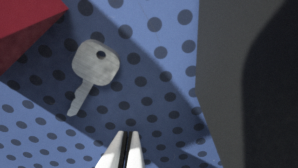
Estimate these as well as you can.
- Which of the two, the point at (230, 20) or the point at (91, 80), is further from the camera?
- The point at (91, 80).
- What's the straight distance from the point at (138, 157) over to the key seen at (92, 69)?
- ~1.6 inches.
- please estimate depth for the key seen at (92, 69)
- ~3.0 inches.
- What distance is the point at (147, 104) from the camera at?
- ~3.6 inches.
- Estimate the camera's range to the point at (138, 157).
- ~2.9 inches.
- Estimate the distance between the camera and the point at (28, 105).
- ~3.6 inches.
